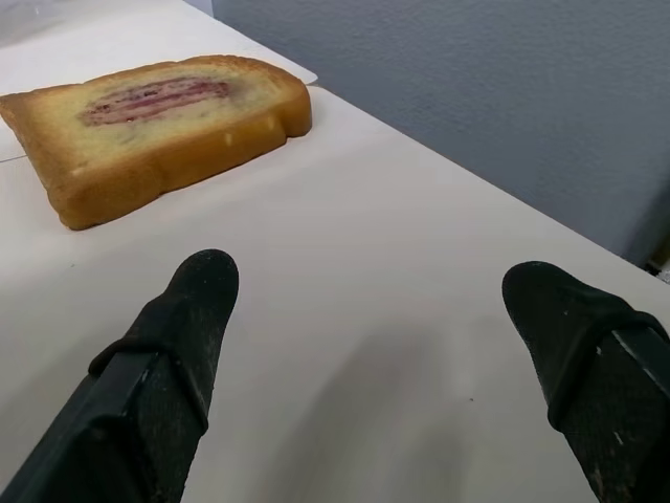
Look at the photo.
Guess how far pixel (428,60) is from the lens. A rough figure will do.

39 cm

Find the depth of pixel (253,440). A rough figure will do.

11 cm

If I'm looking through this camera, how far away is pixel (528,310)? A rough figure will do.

9 cm

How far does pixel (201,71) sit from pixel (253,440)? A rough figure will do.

23 cm

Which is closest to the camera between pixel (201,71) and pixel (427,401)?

Pixel (427,401)

